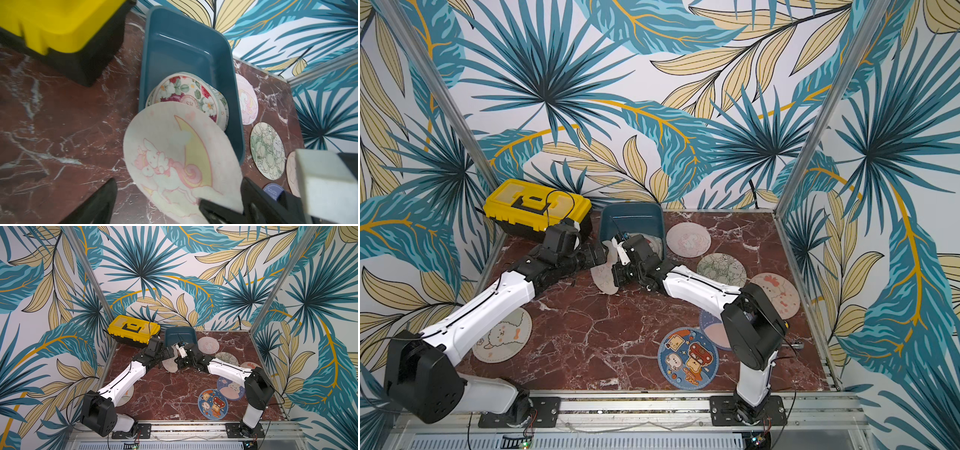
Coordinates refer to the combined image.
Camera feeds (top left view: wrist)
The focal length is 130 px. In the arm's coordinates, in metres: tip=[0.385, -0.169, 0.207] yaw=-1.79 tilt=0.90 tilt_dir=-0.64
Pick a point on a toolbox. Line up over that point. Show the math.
Toolbox: pixel (57, 25)
Spot straight below the gripper: (149, 171)
Gap right in the image ≈ -0.109 m
Gap up in the image ≈ 0.126 m
Image right, in the arm's axes = (cos(yaw), sin(yaw)) = (cos(-1.79), sin(-1.79)) = (-0.217, -0.976)
Image up, in the arm's axes = (-sin(yaw), cos(yaw)) = (0.976, -0.217)
Move = gap right × image right + gap up × image up = -0.109 × (-0.217, -0.976) + 0.126 × (0.976, -0.217) = (0.147, 0.079) m
Goal = tip + move = (0.385, -0.169) + (0.147, 0.079) = (0.532, -0.090) m
Distance to move = √(0.147² + 0.079²) = 0.167 m
Lined up before moving (within 0.02 m)? 0.167 ≥ 0.02, so no
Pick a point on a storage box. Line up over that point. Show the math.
Storage box: pixel (184, 44)
Spot straight below the gripper: (149, 171)
Gap right in the image ≈ 0.105 m
Gap up in the image ≈ 0.320 m
Image right, in the arm's axes = (cos(yaw), sin(yaw)) = (cos(-1.79), sin(-1.79)) = (-0.217, -0.976)
Image up, in the arm's axes = (-sin(yaw), cos(yaw)) = (0.976, -0.217)
Move = gap right × image right + gap up × image up = 0.105 × (-0.217, -0.976) + 0.320 × (0.976, -0.217) = (0.290, -0.172) m
Goal = tip + move = (0.385, -0.169) + (0.290, -0.172) = (0.675, -0.341) m
Distance to move = √(0.290² + (-0.172)²) = 0.337 m
Lined up before moving (within 0.02 m)? 0.337 ≥ 0.02, so no
